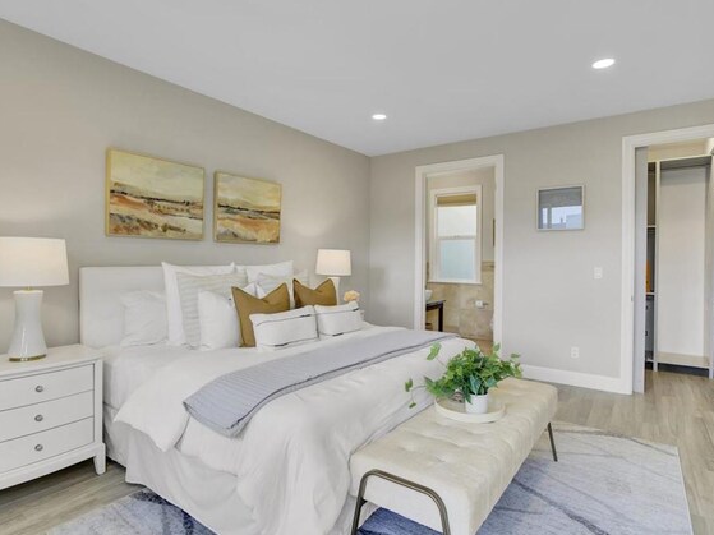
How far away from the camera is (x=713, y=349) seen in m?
4.61

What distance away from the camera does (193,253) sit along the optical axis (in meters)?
3.52

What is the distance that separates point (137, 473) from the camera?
7.46ft

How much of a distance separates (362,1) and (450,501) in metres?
2.39

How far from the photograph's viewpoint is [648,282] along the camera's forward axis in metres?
5.16

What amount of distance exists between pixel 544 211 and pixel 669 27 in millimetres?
2068

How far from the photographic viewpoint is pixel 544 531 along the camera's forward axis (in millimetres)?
2012

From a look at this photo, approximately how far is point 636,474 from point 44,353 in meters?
3.41

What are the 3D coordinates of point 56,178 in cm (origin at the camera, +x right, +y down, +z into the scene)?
(-191, -57, 268)

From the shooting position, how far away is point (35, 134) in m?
2.58

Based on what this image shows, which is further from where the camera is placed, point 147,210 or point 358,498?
point 147,210

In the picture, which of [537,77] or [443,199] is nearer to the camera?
[537,77]

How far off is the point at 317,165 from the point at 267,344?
2735mm

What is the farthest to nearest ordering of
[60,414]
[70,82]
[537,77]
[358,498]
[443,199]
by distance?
[443,199] > [537,77] > [70,82] > [60,414] > [358,498]

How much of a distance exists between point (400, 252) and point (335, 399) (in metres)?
3.76

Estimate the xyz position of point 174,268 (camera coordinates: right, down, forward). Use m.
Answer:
(-1.26, 0.01, 2.95)

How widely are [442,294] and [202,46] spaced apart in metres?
5.34

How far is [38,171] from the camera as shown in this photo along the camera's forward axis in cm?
260

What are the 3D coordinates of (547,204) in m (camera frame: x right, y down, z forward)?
(1.94, -0.64, 4.47)

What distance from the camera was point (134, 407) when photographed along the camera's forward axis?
215 cm

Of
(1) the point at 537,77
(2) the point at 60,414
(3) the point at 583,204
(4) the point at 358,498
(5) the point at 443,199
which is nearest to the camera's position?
(4) the point at 358,498

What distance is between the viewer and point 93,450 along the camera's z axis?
2391 mm

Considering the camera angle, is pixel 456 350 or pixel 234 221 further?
pixel 234 221
